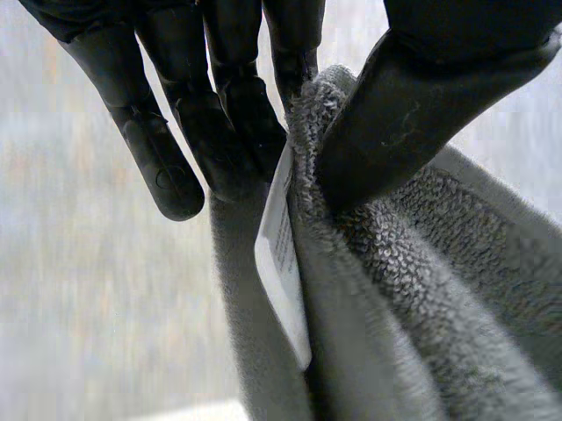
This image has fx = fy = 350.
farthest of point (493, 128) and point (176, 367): point (493, 128)
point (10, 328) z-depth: 50.4 centimeters
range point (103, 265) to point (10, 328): 14.9 centimeters
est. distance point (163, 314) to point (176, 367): 9.1 centimeters
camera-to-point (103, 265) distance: 55.2 centimeters
